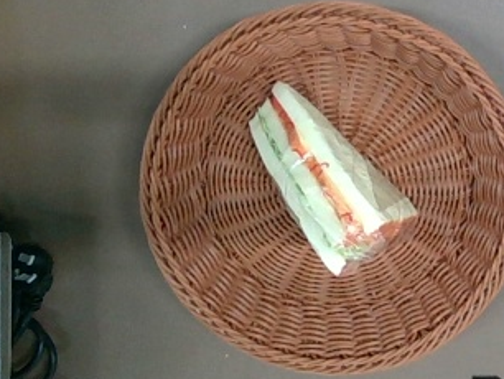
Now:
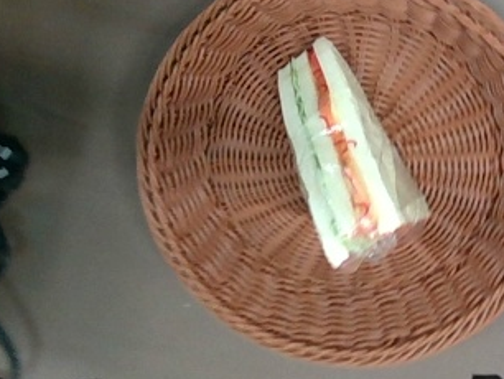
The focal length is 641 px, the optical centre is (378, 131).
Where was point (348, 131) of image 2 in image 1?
[318, 155]
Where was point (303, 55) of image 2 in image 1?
[267, 102]
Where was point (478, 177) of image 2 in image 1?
[451, 167]
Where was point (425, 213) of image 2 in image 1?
[412, 212]
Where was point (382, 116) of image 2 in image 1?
[351, 136]
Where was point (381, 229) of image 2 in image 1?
[367, 231]
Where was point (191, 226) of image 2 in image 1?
[210, 280]
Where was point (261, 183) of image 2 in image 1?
[261, 226]
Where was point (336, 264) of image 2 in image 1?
[338, 273]
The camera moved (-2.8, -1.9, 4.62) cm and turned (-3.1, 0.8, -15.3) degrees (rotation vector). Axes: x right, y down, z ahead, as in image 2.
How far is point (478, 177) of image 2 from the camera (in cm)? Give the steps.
In image 1: (451, 167)
Lens distortion: small
With the camera's turn undone = (451, 167) rotated by (3.1, -0.8, 15.3) degrees = (434, 149)
Disparity in x = 434 − 478 = -44 px
Pixels from centre = 434 − 378 = 56 px
Depth = (focal length × move right − pixels from centre × move ahead) / disparity = (641 × (-2.8) − 56 × 4.62) / (-44) = (-1794.8 − 258.72) / (-44) = -2053.52 / (-44) = 46.7 cm
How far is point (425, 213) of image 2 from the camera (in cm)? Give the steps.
In image 1: (412, 212)
Lens distortion: small
With the camera's turn undone = (412, 212) rotated by (3.1, -0.8, 15.3) degrees = (385, 182)
Disparity in x = 385 − 425 = -40 px
Pixels from centre = 385 − 378 = 7 px
Depth = (focal length × move right − pixels from centre × move ahead) / disparity = (641 × (-2.8) − 7 × 4.62) / (-40) = (-1794.8 − 32.34) / (-40) = -1827.14 / (-40) = 45.7 cm
